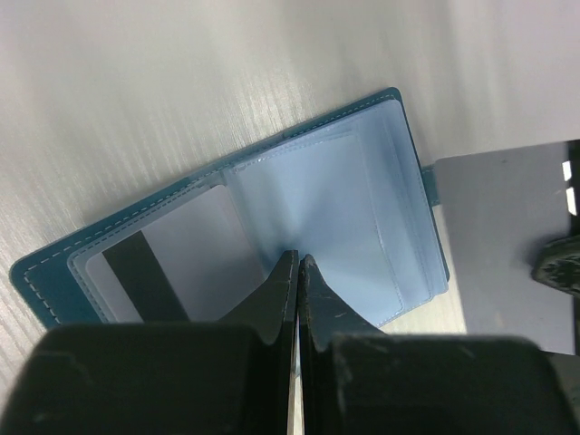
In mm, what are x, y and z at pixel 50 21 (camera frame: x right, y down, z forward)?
(-76, -61, 108)

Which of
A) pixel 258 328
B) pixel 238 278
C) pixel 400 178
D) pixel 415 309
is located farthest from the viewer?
pixel 415 309

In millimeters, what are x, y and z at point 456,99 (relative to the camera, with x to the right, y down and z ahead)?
(79, -58, 172)

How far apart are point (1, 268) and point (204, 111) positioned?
0.282 feet

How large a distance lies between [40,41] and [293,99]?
0.280 feet

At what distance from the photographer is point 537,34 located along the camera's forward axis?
0.18 metres

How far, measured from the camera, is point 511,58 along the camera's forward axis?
0.594 ft

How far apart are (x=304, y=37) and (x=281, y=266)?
0.09 meters

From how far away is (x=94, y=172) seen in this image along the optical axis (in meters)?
0.12

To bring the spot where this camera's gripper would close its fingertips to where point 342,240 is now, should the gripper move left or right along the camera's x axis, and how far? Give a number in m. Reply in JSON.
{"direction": "right", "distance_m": 0.020}

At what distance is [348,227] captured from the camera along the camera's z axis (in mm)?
156

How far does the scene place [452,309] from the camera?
0.647 feet

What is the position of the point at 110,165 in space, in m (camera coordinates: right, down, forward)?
(-0.064, -0.018, 0.122)

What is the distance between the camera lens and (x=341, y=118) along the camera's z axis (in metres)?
0.15

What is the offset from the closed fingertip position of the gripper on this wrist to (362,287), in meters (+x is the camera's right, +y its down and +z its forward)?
(0.030, 0.013, 0.016)

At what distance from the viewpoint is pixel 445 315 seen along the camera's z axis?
0.20 meters

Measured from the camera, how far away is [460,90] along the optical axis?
0.17 m

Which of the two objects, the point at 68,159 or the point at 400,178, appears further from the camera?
the point at 400,178

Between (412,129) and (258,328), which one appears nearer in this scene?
(258,328)

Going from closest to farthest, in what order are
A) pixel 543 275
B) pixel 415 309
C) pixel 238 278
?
1. pixel 543 275
2. pixel 238 278
3. pixel 415 309

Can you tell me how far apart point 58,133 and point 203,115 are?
0.156 ft

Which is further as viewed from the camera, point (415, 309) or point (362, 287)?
point (415, 309)

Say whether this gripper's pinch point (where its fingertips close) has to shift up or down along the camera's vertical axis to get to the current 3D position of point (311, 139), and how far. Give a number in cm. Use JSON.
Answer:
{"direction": "up", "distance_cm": 5.1}

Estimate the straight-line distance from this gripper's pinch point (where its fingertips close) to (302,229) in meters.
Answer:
0.01

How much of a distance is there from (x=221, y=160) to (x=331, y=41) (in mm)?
66

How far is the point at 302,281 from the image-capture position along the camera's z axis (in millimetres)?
112

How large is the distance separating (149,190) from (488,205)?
0.383 ft
